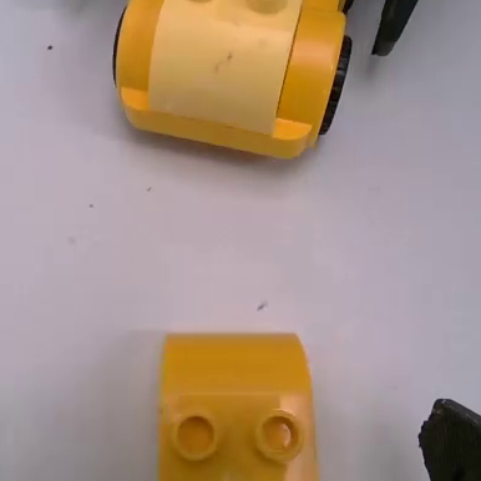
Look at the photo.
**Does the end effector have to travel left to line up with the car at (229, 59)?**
No.

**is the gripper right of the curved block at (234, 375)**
No.

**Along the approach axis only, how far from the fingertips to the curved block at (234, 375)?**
The curved block at (234, 375) is 1.0cm ahead.

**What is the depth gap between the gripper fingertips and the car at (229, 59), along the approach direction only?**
5.3cm.

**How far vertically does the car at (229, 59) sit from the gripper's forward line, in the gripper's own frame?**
6.2cm up relative to the gripper axis.

